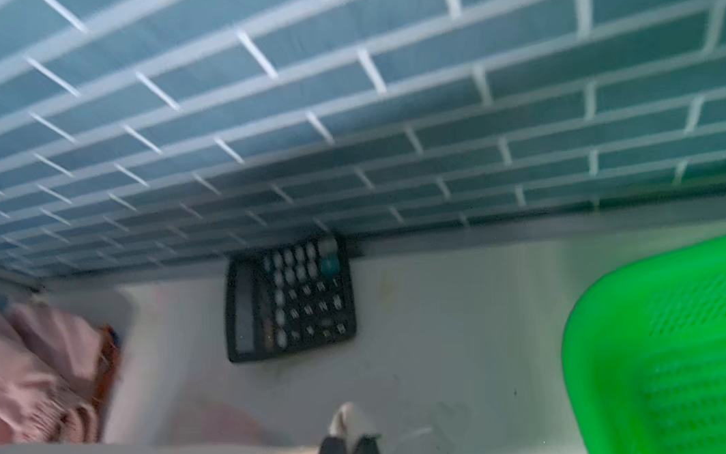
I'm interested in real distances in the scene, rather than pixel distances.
[request] Measure the straight-line distance from pixel (587, 405) to pixel (692, 379). Round it. Spell it out.
[reply] Twelve centimetres
[request] Depth of pixel (715, 168) from the viewer? Round it. Spell it out.
[reply] Thirty-eight centimetres
[request] how far pixel (329, 59) from pixel (581, 390)
Round it. Spell it out.
[reply] Twenty-six centimetres
[request] Is pixel (448, 319) nearer to the camera than pixel (329, 59), or the other way round?
[reply] Pixel (329, 59)
[request] distance from camera to pixel (587, 405)? Round it. Spell it out.
[reply] Thirty-one centimetres
